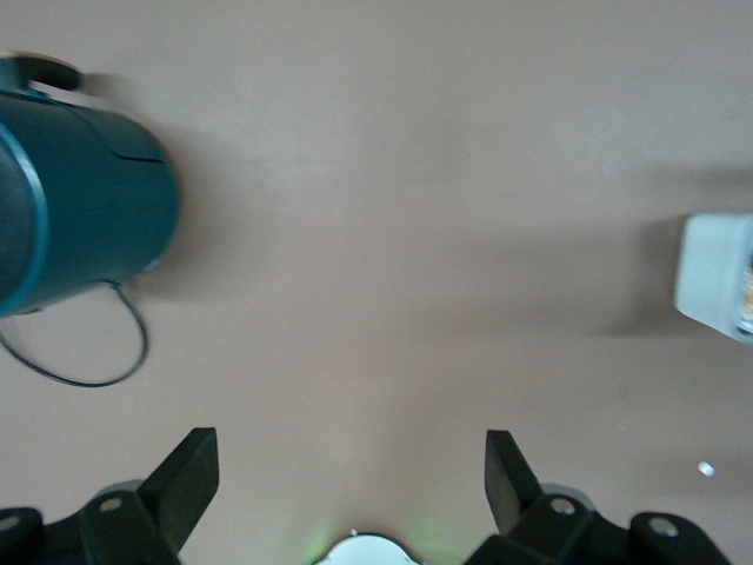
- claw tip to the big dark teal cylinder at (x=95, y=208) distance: 424 millimetres
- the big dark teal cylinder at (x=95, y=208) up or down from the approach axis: up
